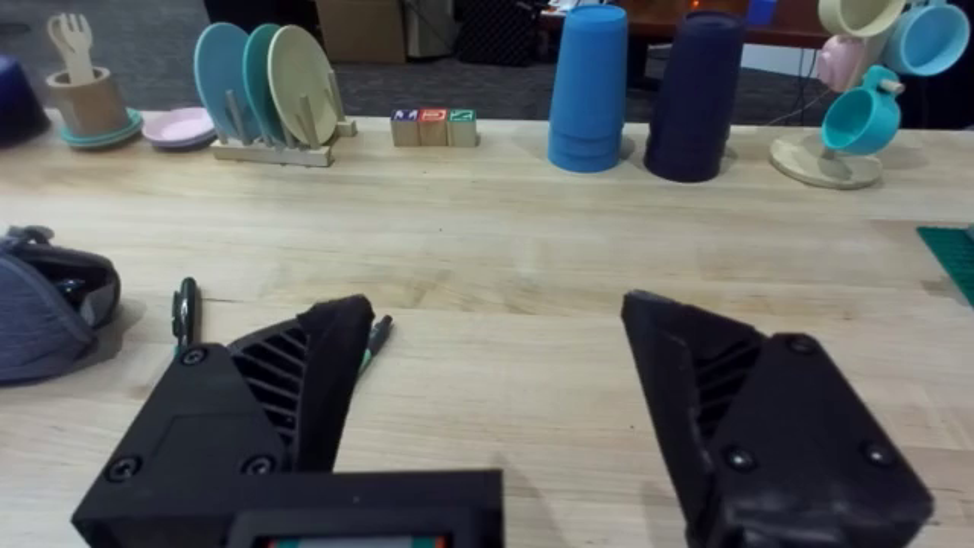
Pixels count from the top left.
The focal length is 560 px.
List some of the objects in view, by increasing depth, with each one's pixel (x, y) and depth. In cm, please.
1. gray fabric pouch: [54, 302]; 34.0 cm
2. black pen: [379, 334]; 37.6 cm
3. blue plastic cup: [929, 38]; 46.1 cm
4. blue plastic cup: [866, 117]; 48.3 cm
5. blue plastic cup: [691, 117]; 49.5 cm
6. blue plastic cup: [586, 111]; 51.1 cm
7. wooden mug rack: [805, 159]; 54.5 cm
8. brown utensil cup: [96, 108]; 57.6 cm
9. wooden letter block: [461, 124]; 57.8 cm
10. wooden letter block: [432, 125]; 58.0 cm
11. wooden letter block: [405, 130]; 58.5 cm
12. pink saucer: [180, 125]; 61.5 cm

